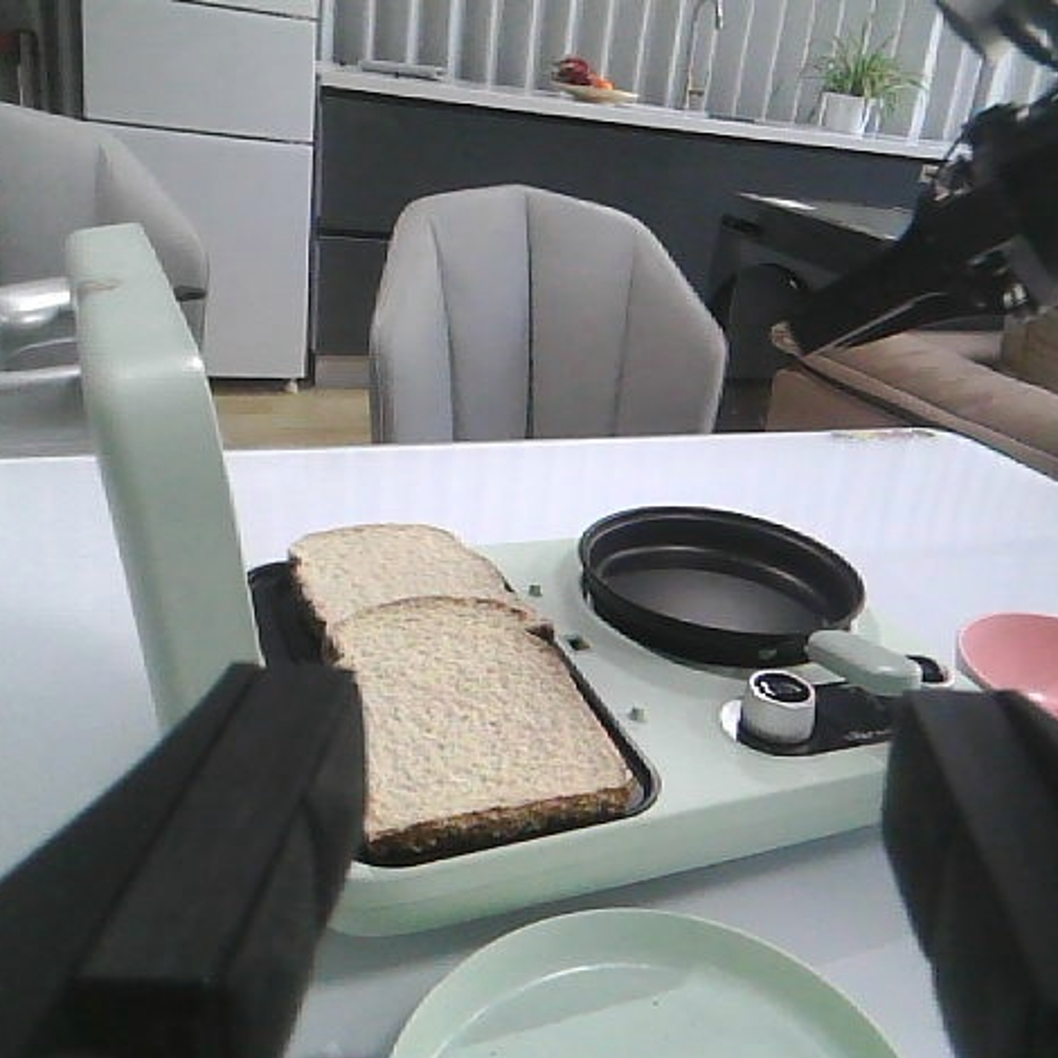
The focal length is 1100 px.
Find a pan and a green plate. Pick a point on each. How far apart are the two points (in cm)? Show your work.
Pan: pixel (710, 586), depth ≈ 66.0 cm
Green plate: pixel (620, 991), depth ≈ 42.8 cm
Difference in the image plane ≈ 14.5 cm
Depth difference = 66.0 - 42.8 = 23.2 cm
Straight-line distance = sqrt(difference in the image plane^2 + depth difference^2) = sqrt(14.5^2 + 23.2^2) = 27.4 cm
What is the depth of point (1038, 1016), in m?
0.074
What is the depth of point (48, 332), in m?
0.418
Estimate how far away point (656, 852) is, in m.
0.455
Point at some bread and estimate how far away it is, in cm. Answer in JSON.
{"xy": [489, 752], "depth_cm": 44.4}
